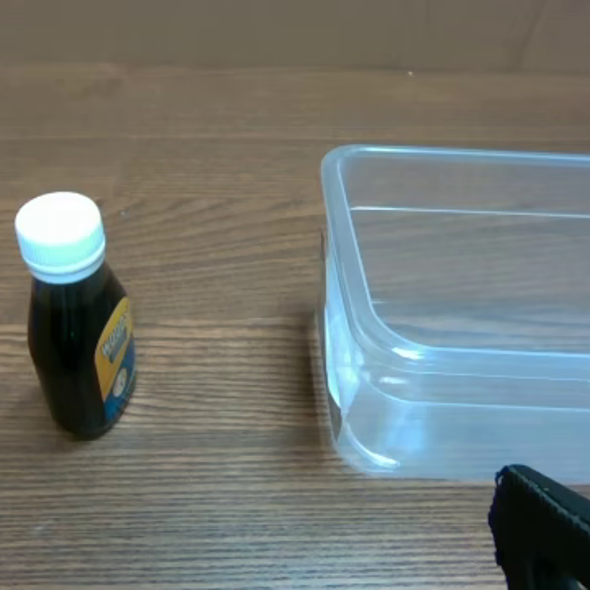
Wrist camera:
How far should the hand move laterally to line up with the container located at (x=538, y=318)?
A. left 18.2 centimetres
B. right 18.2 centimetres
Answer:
B
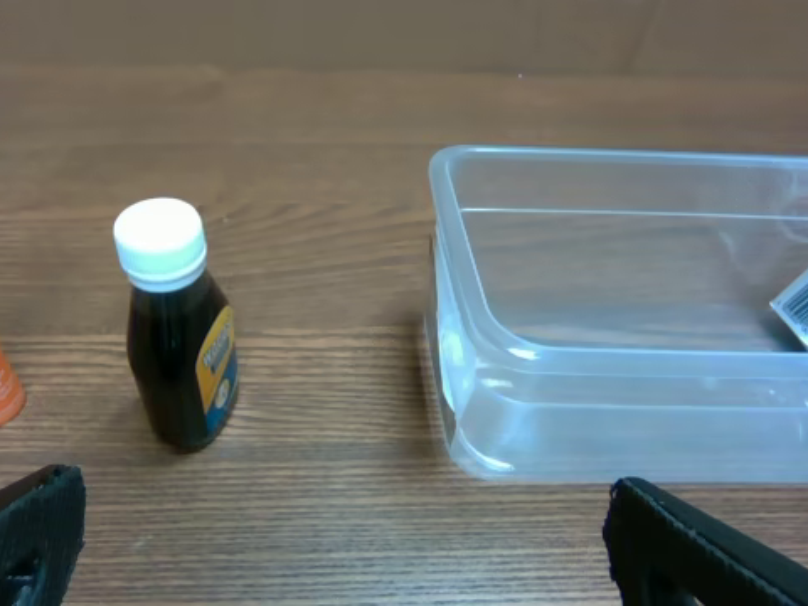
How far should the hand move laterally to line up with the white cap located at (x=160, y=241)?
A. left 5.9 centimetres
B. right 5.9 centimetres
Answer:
A
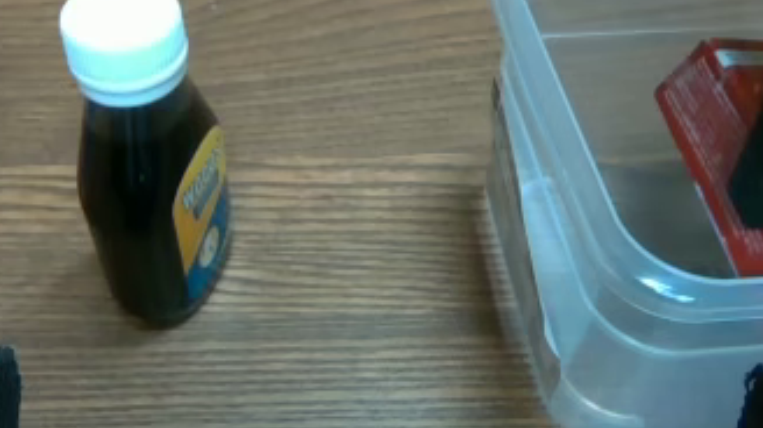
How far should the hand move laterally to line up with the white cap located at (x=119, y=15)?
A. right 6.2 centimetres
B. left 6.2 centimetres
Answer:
B
